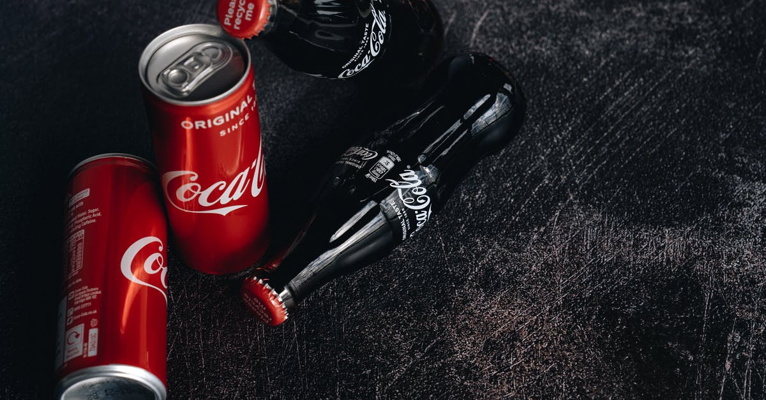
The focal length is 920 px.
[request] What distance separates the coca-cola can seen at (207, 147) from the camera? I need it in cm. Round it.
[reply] 45
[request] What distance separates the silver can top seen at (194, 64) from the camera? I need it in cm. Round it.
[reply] 44
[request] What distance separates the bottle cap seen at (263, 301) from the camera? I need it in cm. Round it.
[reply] 47
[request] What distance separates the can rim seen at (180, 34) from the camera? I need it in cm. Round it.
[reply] 45
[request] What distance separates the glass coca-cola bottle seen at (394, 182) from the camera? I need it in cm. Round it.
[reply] 50
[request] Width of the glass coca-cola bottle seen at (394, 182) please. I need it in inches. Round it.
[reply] 2
